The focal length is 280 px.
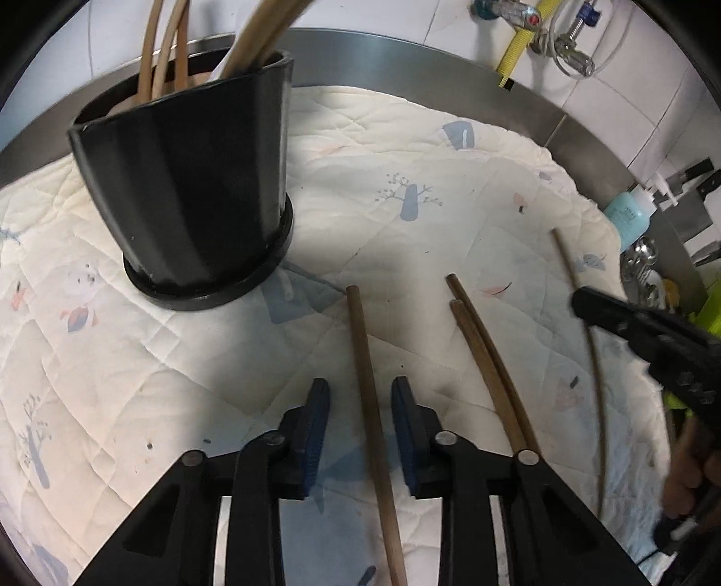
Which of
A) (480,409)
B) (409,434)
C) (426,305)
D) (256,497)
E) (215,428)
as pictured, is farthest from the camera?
(426,305)

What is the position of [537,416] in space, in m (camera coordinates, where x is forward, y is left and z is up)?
(0.139, -0.110, -0.064)

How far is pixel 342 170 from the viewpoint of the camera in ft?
0.67

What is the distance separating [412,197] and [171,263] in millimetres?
178

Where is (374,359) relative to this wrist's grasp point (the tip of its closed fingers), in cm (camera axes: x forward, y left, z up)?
(0.9, -0.7, 1.1)

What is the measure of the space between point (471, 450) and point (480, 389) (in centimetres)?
7.9

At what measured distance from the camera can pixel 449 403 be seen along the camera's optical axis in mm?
136

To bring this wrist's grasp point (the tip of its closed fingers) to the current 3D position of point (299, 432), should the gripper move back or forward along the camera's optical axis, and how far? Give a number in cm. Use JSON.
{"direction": "back", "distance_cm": 4.7}

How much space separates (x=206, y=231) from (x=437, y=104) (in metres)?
0.30

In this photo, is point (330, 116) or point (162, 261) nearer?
point (162, 261)

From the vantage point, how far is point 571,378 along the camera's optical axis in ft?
0.51

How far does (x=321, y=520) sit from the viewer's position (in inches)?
3.83

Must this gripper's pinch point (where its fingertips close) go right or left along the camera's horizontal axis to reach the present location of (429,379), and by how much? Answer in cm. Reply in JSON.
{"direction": "right", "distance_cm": 3.6}

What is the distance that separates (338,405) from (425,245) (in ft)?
0.40

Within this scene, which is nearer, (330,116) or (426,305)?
(426,305)

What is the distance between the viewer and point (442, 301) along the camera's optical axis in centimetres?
16.5

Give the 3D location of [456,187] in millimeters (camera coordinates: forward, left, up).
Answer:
(226, -87, 115)

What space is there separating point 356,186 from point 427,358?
0.455 feet

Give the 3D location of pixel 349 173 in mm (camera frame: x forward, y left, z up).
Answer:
(206, 9, 114)

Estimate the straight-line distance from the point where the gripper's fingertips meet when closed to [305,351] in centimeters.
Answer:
3.2

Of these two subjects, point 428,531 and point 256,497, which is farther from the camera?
point 428,531

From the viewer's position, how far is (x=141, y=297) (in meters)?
0.12

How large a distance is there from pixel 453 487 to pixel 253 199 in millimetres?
126

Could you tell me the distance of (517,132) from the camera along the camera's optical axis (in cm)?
31.2

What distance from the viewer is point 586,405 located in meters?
0.15

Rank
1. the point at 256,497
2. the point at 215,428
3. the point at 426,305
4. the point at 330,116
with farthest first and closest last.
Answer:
the point at 330,116 > the point at 426,305 > the point at 215,428 > the point at 256,497

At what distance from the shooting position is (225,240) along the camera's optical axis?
10.8cm
